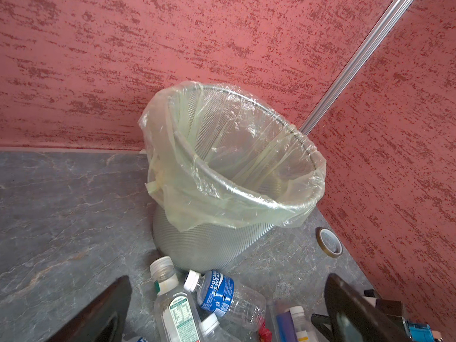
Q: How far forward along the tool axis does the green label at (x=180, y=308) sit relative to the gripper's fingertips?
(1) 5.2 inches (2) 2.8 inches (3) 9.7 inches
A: 1
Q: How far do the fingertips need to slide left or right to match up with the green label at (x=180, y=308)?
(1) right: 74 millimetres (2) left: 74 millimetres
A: 2
